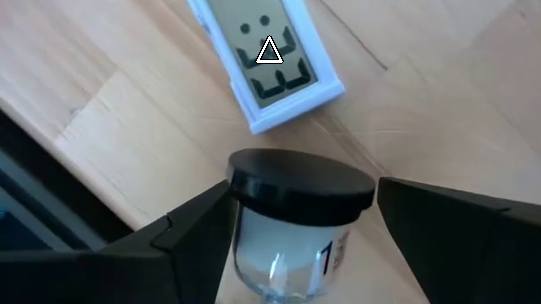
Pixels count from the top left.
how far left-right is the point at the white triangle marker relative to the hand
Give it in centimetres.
Close to 1.6 centimetres to the left.
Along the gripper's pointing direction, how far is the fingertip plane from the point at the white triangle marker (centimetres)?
0.7 centimetres more.
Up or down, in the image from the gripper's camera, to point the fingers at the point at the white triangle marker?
Should be up.
